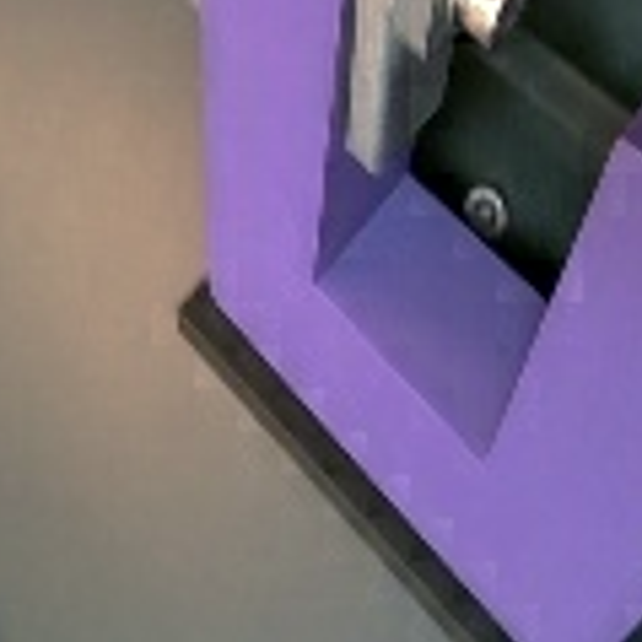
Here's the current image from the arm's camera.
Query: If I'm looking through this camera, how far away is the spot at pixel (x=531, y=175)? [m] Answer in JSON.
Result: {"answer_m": 0.190}
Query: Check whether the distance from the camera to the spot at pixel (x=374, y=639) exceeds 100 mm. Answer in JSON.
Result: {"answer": true}
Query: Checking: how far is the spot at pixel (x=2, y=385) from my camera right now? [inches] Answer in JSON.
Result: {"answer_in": 11.1}
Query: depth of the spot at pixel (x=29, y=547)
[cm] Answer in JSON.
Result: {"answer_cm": 28.4}
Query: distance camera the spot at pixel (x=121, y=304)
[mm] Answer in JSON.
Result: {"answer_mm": 255}
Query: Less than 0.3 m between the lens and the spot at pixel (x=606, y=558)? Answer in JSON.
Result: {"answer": true}
